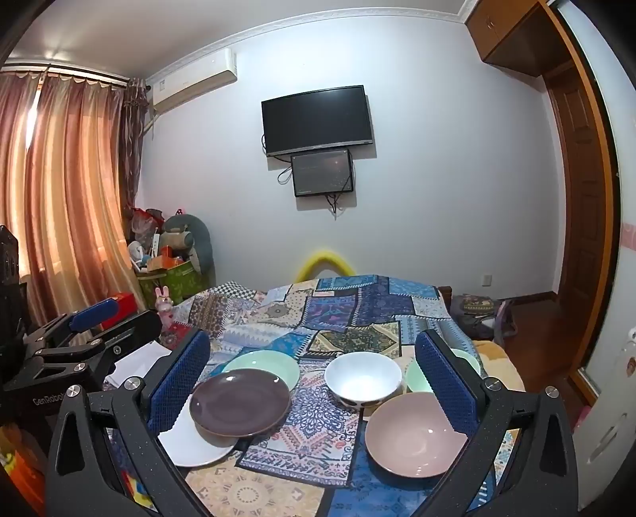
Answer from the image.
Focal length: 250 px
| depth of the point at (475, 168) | 1.366m. |
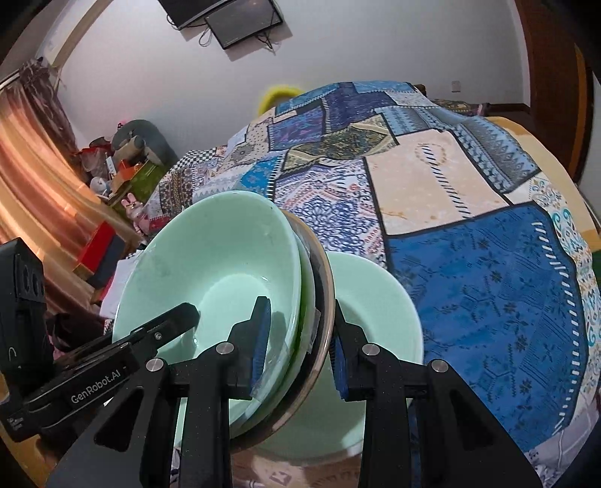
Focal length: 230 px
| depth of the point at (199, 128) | 1.426m. |
